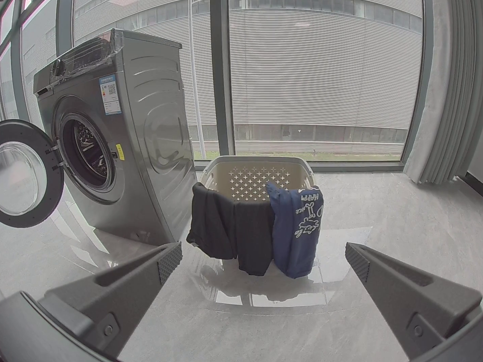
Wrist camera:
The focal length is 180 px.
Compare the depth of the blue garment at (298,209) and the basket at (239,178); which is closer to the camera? the blue garment
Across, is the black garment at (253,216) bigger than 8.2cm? yes
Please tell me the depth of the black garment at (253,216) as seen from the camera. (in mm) 503mm
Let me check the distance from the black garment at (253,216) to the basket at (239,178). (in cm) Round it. 28cm
